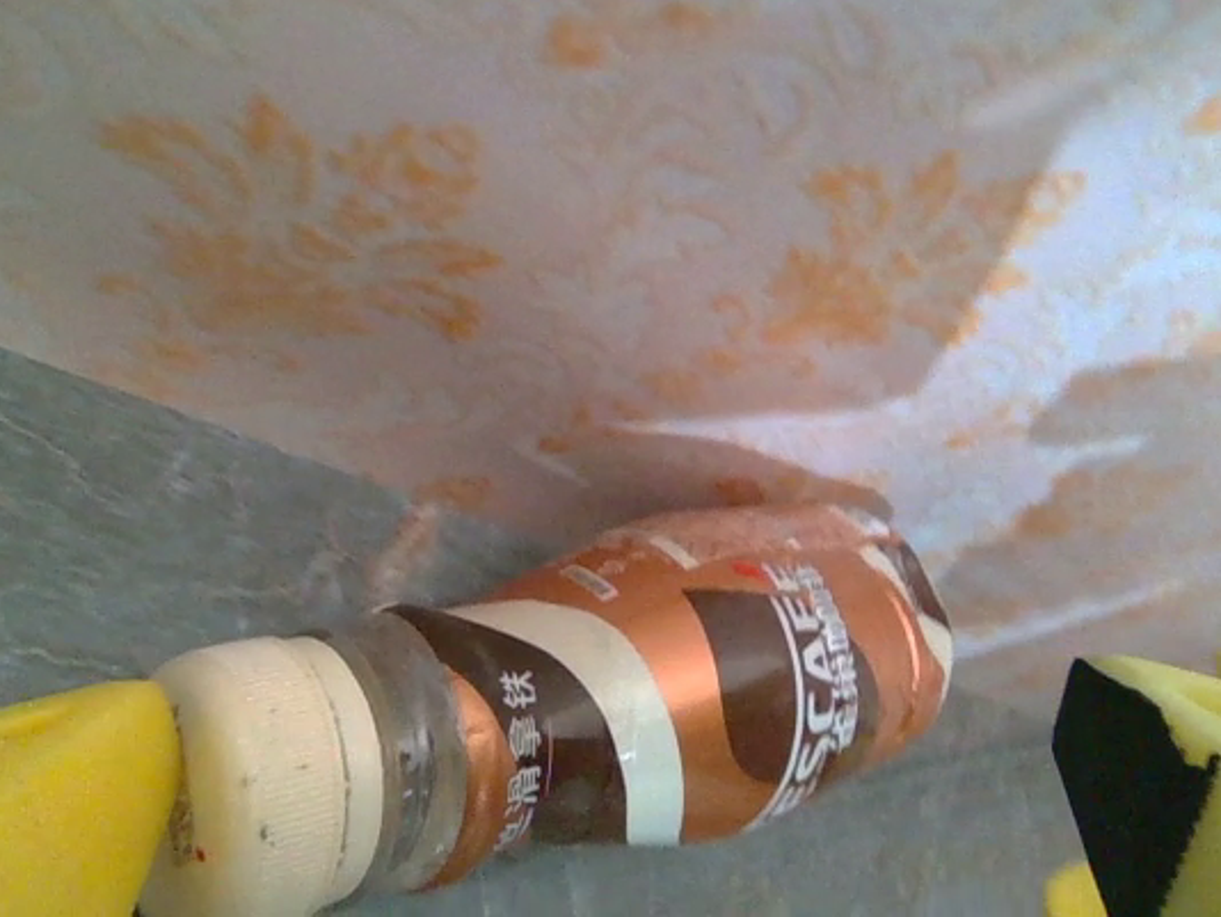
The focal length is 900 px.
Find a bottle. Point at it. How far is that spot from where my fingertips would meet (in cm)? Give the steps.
Where the fingertips would meet: at (613, 703), depth: about 9.4 cm
Bottle: at (666, 687), depth: about 12.7 cm
Forward = object depth - fingertip depth = 12.7 - 9.4 = 3.3 cm
Right of the fingertips: about 0.8 cm
Down from the fingertips: about 1.0 cm
Distance = sqrt(forward^2 + right^2 + down^2) = sqrt(3.3^2 + 0.8^2 + 1.0^2) = 3.5 cm
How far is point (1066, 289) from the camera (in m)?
0.158
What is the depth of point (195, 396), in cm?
13.8
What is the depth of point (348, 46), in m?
0.100
